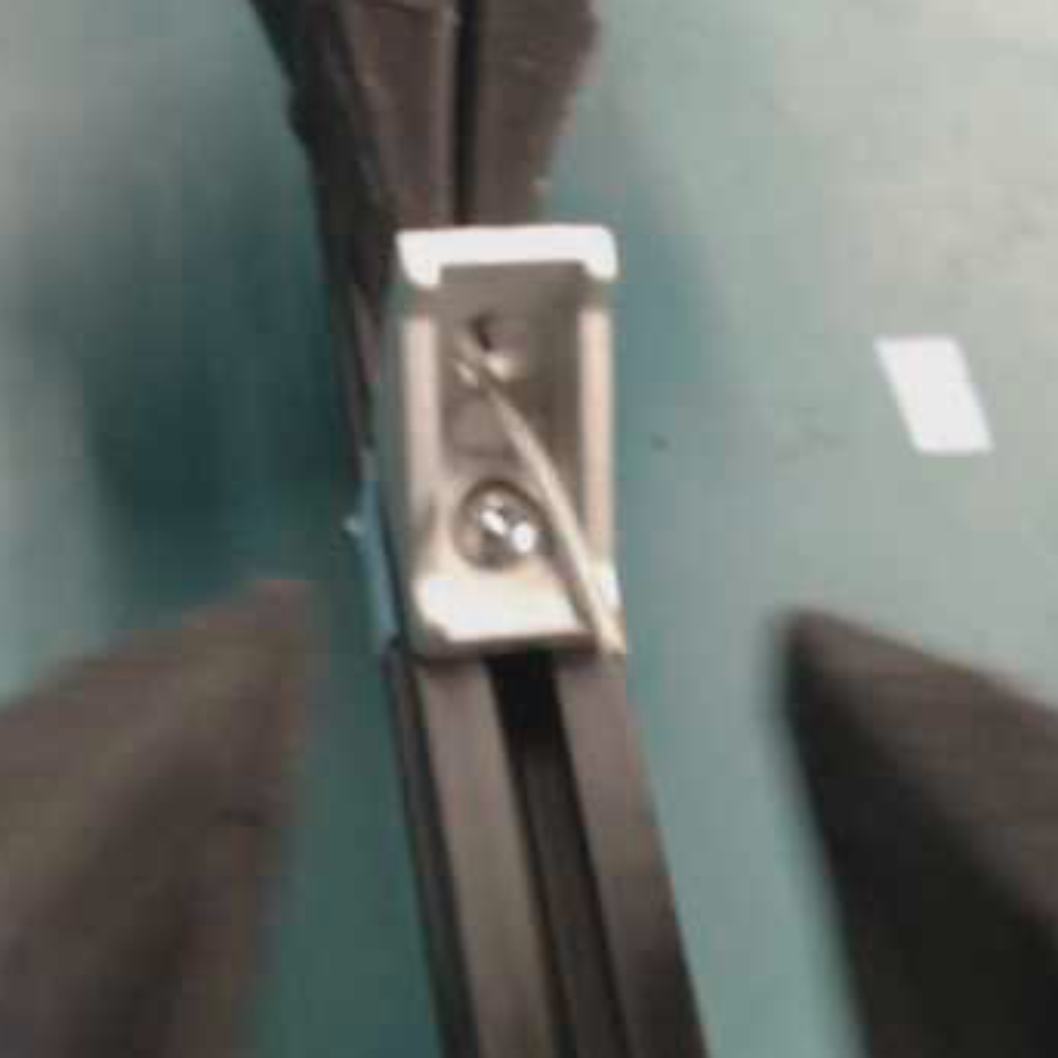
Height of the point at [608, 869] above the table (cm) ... 3.6
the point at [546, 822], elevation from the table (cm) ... 3.2
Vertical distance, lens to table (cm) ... 18.8
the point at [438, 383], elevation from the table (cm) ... 4.8
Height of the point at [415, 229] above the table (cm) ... 5.8
